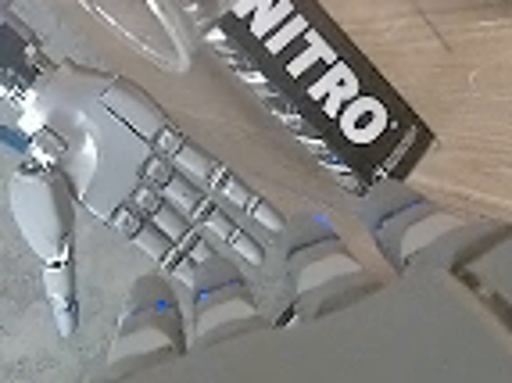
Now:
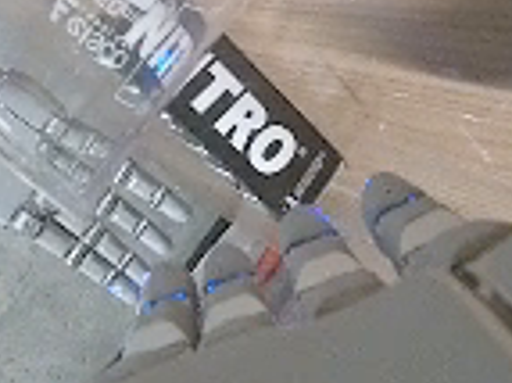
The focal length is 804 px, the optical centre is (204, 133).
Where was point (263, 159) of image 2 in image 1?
[355, 128]
